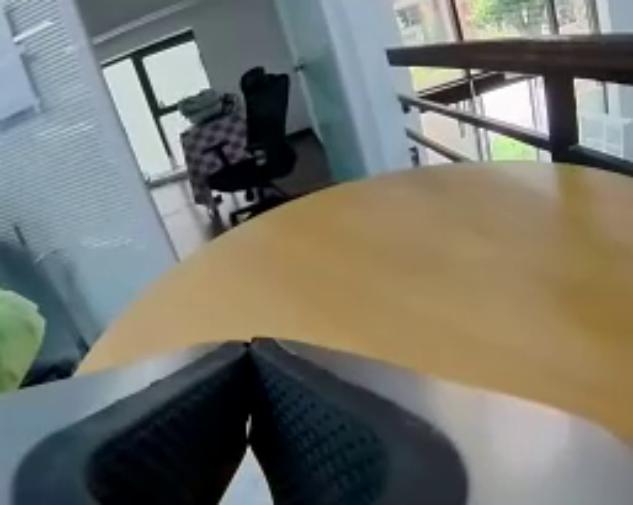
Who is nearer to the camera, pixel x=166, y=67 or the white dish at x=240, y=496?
the white dish at x=240, y=496

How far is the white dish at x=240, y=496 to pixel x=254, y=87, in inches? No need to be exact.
98 inches

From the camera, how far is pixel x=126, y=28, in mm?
3174 millimeters

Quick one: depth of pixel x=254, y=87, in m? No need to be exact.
2.37 meters

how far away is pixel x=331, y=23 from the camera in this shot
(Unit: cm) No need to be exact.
117 centimeters

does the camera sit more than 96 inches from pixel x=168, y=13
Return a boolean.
true

